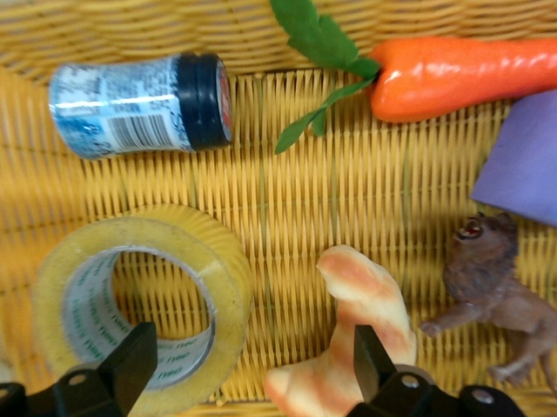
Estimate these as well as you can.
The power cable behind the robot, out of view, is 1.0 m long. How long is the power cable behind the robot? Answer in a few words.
1.0 m
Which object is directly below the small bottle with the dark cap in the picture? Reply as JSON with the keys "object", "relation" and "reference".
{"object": "roll of tape", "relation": "below", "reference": "small bottle with dark cap"}
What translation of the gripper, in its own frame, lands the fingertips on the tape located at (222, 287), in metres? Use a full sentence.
In gripper coordinates, the offset from the fingertips to the tape located at (222, 287) is 0.018 meters to the left, 0.021 meters up and 0.005 meters forward.
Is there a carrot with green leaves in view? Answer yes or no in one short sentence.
Yes, there is an orange carrot with green leaves.
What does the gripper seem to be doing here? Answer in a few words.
Reaching for an item in a basket
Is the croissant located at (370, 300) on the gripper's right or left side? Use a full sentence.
Horizontally, the croissant located at (370, 300) is offset from the gripper to the right.
